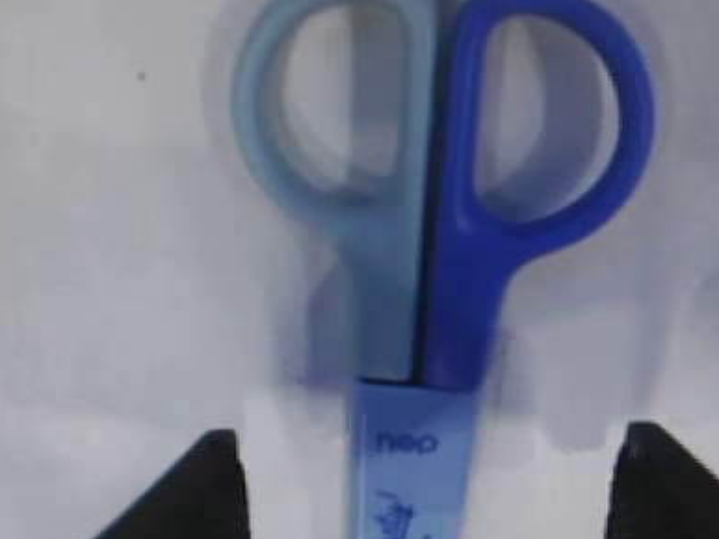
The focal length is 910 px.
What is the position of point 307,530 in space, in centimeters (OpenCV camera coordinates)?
(-0.8, 4.1, 14.4)

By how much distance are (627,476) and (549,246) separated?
0.100ft

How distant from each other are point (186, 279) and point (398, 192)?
34 millimetres

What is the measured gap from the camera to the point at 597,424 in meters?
0.13

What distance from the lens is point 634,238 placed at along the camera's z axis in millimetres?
122

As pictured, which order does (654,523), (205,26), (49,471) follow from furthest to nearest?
1. (49,471)
2. (205,26)
3. (654,523)

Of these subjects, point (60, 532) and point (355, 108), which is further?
point (60, 532)

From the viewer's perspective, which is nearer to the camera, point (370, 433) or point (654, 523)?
point (654, 523)

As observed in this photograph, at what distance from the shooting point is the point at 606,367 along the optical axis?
0.424ft

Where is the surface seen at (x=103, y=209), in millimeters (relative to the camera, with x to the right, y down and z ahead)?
(-35, -8, 129)

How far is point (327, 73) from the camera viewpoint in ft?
0.39

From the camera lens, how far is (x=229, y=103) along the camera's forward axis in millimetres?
122

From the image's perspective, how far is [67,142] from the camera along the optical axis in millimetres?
126

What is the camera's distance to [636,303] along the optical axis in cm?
12.5

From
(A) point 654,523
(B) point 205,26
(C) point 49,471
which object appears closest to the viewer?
(A) point 654,523

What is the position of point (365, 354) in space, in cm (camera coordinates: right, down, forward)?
(0.1, 1.2, 12.6)

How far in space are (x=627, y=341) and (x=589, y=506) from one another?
0.03 metres

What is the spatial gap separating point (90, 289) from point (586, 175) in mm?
71

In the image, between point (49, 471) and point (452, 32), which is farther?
point (49, 471)

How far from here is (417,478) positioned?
13.1 centimetres

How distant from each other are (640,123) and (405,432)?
5.3cm

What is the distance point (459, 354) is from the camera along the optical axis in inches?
4.87
